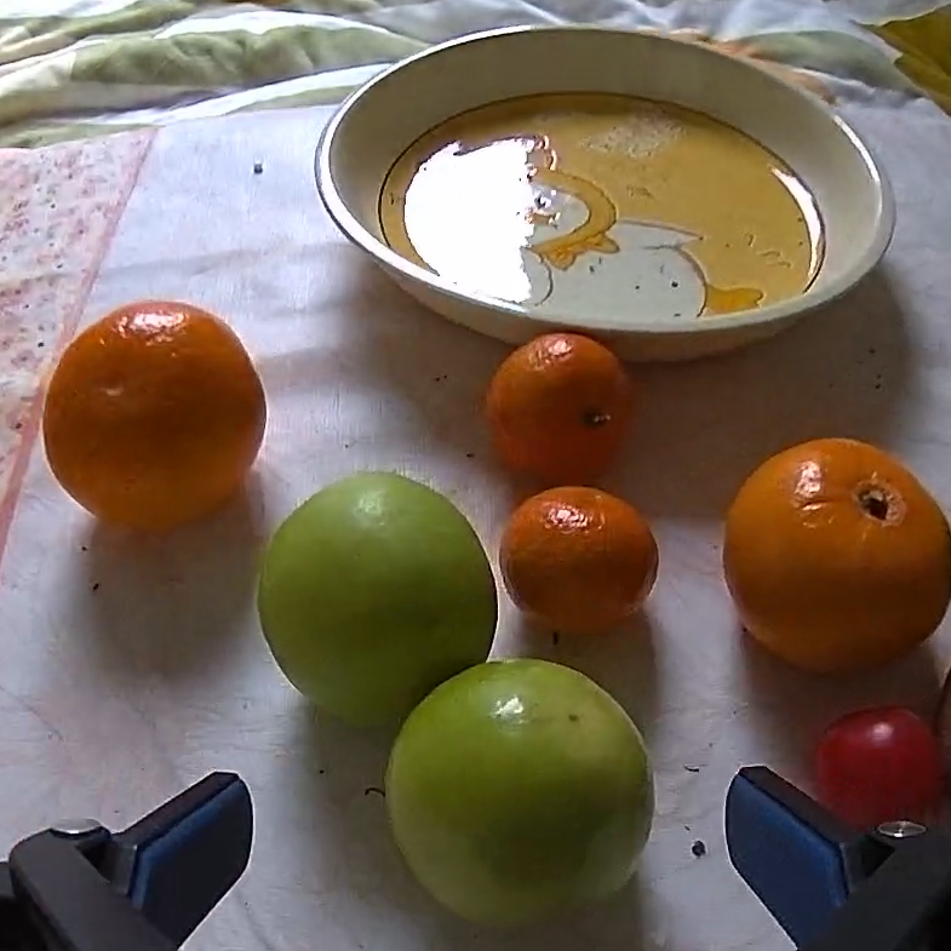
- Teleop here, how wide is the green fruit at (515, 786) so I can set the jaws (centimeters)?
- 5.0 centimeters
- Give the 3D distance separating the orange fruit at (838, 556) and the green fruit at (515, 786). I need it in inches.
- 3.5 inches
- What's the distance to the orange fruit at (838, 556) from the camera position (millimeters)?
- 188 millimeters
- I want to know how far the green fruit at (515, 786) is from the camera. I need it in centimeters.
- 15.5 centimeters
